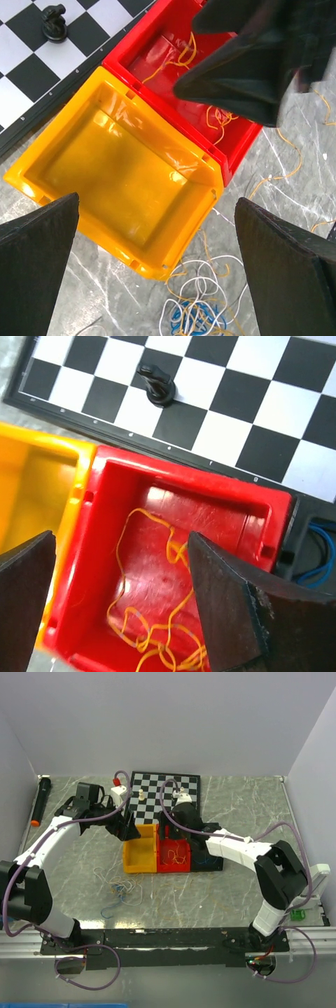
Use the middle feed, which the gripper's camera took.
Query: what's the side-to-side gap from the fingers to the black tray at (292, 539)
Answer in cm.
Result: Right: 9.2 cm.
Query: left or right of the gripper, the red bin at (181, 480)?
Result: Right.
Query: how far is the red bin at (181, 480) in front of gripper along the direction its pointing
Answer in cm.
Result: About 3.6 cm.
